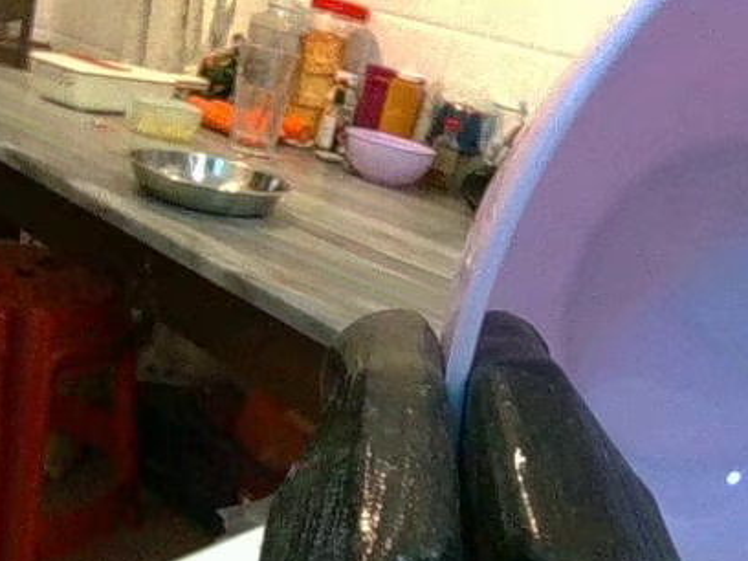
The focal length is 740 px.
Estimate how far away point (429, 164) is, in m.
1.09
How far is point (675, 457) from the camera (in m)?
0.14
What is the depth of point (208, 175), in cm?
76.6
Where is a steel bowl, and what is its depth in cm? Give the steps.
Pixel: (241, 195)
Edges: (133, 165), (278, 199)
Size in pixels = sqrt((278 - 133)**2 + (199 - 165)**2) = 149 px
Real size ~ 13.3 cm
Depth = focal length * real size / size in pixels = 740 * 13.3 / 149 = 66.1 cm
